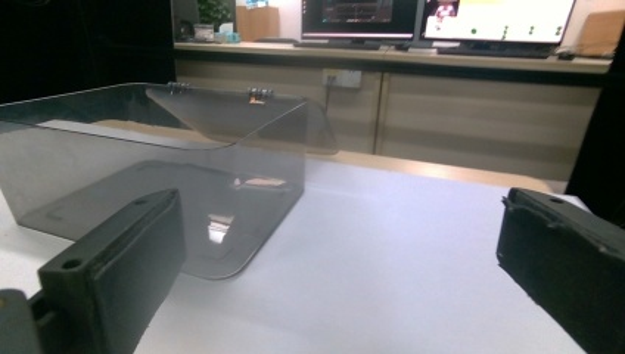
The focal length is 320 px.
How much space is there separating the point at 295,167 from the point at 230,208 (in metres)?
0.107

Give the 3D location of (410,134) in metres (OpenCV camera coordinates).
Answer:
(0.457, -0.191, 1.485)

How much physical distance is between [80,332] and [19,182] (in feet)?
0.909

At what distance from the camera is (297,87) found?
4.965 feet

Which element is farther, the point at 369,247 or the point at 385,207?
the point at 385,207

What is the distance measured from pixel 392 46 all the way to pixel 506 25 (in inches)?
19.88

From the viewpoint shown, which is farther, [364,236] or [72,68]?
[72,68]

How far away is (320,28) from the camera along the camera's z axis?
68.09 inches

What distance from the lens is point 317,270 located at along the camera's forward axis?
236mm

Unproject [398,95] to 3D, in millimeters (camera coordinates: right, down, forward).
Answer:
(386, -360, 1423)

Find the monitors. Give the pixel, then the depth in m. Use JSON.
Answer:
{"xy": [434, 16], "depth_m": 1.516}

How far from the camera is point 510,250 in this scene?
7.9cm

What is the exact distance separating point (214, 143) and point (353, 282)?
0.242 meters

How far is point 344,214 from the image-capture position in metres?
0.306

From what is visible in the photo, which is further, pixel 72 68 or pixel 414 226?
pixel 72 68

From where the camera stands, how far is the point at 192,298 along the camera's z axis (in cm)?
21.0

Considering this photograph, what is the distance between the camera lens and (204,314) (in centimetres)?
19.9

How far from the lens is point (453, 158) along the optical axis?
4.837ft
